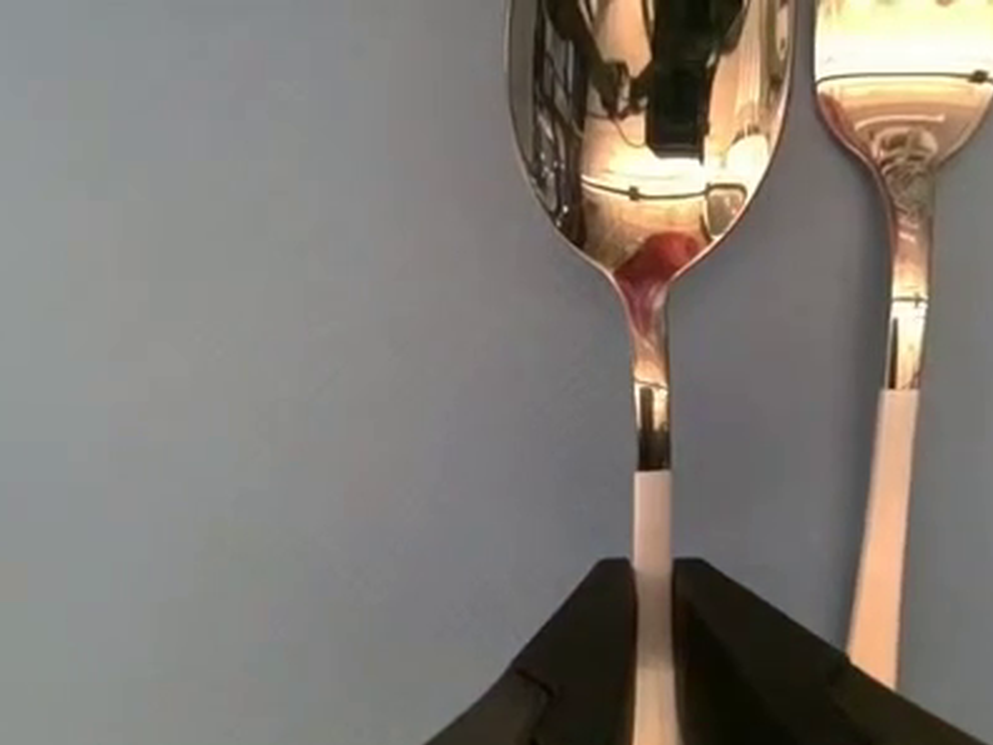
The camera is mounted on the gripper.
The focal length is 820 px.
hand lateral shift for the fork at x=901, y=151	3.3 centimeters to the right
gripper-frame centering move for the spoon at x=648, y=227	0.2 centimeters to the left; 4.6 centimeters up
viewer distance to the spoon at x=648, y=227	10.8 centimeters
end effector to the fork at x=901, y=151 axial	2.3 centimeters
